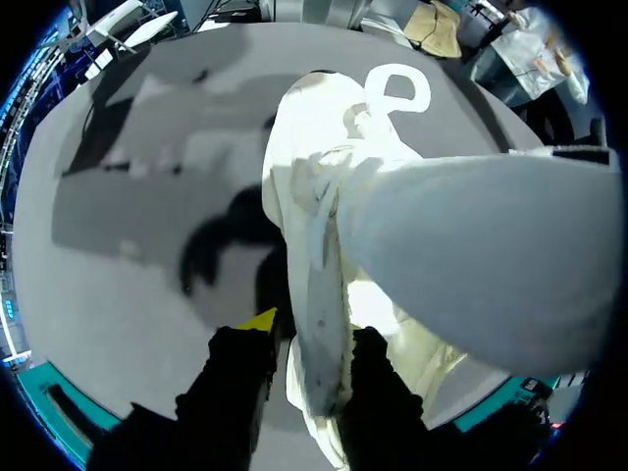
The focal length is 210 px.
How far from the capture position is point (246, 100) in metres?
0.165

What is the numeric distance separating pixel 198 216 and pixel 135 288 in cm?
9.8

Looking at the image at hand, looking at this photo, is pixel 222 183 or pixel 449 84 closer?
pixel 222 183

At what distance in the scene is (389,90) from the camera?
18.6 cm

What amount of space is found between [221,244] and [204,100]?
0.150 m

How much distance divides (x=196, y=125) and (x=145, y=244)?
121 millimetres

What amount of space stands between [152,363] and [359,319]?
21.0cm

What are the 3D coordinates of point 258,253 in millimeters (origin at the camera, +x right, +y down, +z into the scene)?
(-38, 14, 157)

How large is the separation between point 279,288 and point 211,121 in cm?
16.5

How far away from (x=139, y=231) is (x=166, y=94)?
15.8 cm

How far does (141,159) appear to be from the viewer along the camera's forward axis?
0.487 ft

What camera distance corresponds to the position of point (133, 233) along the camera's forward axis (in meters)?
0.144

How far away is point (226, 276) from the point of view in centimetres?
15.3

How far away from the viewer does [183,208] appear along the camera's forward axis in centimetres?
15.2

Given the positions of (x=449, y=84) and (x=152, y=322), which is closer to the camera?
(x=152, y=322)

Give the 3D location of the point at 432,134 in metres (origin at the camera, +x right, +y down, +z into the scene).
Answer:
(0.144, -0.116, 0.188)

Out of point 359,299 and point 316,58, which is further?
point 316,58

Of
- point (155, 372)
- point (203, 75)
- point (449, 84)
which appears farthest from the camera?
point (449, 84)

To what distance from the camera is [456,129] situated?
19.6 cm

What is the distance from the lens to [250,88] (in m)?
0.167

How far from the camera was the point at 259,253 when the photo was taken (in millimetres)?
158

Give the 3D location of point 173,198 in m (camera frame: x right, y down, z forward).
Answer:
(-0.117, -0.032, 0.151)

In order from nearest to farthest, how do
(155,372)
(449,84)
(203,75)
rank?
(155,372) < (203,75) < (449,84)
